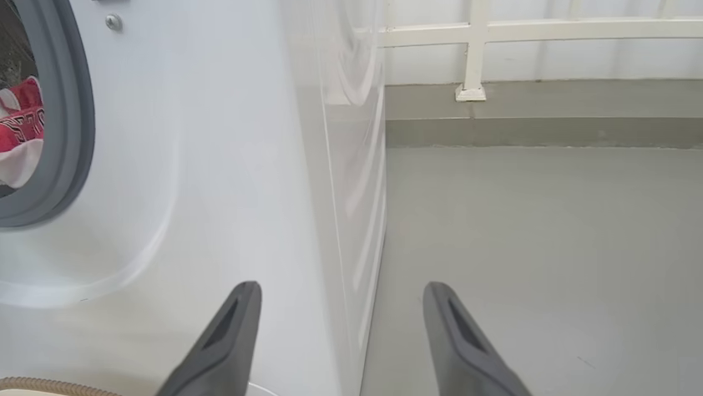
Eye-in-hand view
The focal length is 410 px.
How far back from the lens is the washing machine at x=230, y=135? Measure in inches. I'd estimate 9.1 inches.
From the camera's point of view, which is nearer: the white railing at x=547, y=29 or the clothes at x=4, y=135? That's the clothes.
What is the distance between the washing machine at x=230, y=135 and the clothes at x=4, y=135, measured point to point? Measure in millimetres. They're about 244 millimetres apart.
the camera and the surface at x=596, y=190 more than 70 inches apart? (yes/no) no
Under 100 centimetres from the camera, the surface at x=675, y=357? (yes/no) yes
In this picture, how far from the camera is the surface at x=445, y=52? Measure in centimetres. The surface at x=445, y=52 sits about 114.0 centimetres away.
